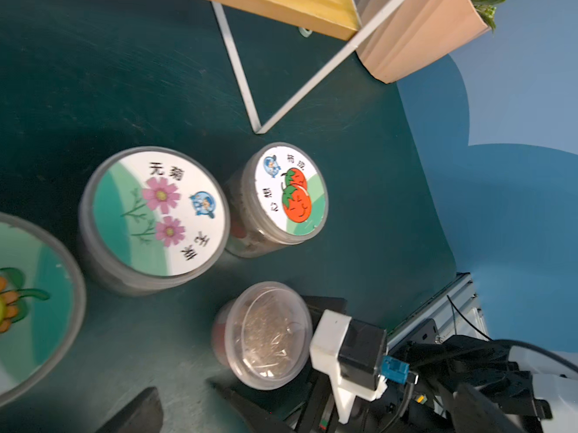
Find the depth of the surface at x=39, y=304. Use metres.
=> ~0.143 metres.
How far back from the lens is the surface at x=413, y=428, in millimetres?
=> ~247 millimetres.
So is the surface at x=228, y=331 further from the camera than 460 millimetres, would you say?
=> Nope.
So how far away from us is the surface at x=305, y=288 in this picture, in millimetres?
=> ~342 millimetres.
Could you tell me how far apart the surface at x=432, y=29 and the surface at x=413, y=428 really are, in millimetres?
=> ~476 millimetres.
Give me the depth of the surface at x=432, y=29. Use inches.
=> ~16.6 inches.
